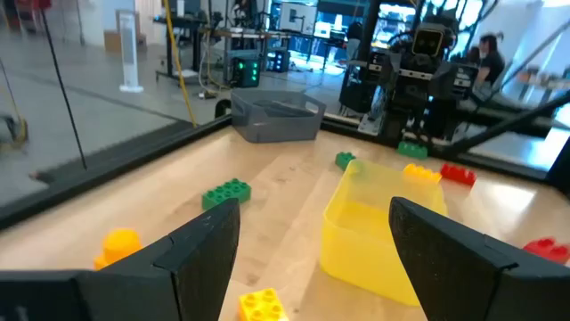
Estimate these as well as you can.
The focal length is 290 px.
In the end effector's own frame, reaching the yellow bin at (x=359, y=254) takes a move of 57mm right, 117mm down and 128mm forward.
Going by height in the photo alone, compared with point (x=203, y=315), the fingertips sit higher.
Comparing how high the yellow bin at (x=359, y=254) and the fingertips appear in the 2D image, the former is lower.
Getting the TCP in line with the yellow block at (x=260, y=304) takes 32mm left and 132mm down.
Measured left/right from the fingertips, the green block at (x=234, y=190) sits 81mm left.
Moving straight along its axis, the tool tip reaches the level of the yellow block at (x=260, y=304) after 84mm.
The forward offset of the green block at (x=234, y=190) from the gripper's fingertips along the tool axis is 253mm.
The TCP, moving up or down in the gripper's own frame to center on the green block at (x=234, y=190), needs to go 110mm down.
